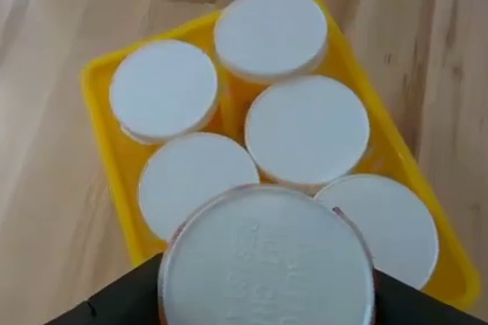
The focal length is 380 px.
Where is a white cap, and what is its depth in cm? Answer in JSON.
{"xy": [265, 275], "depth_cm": 7.8}
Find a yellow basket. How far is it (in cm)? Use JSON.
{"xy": [452, 287], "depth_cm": 12.7}
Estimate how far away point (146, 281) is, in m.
0.085
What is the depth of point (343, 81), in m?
0.154
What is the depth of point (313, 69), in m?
0.149
